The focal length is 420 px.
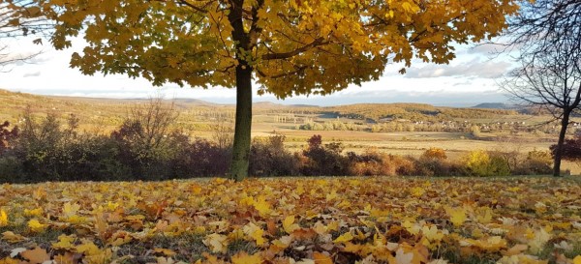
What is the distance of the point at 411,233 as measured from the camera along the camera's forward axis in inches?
93.7

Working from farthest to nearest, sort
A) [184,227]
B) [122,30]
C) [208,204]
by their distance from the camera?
[122,30]
[208,204]
[184,227]

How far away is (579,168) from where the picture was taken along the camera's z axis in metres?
28.4

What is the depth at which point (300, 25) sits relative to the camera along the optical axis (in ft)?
22.2

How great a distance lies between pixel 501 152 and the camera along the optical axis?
26.6 m

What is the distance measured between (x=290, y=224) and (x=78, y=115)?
1993cm

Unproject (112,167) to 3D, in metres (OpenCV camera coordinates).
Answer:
(-7.26, 1.46, 17.11)

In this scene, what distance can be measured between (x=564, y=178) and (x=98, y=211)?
1495 cm

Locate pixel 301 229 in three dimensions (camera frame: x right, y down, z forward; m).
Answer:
(0.06, 0.57, 2.42)

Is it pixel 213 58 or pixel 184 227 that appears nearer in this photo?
pixel 184 227

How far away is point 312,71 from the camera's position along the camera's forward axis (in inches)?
358

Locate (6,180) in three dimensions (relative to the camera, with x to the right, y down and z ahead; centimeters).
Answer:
(-1129, 192, 1662)

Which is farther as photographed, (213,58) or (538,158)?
(538,158)

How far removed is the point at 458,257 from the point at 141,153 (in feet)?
57.1

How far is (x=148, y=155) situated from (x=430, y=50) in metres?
13.4

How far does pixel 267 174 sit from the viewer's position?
19750 mm

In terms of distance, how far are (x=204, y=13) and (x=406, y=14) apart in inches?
139

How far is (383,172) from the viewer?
70.5 ft

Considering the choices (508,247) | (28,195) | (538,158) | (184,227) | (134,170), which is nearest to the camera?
(508,247)

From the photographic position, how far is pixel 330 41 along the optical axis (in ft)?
25.0

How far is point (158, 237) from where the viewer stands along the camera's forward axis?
255 cm

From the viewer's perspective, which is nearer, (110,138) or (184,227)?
(184,227)

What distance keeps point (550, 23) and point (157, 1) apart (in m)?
8.24
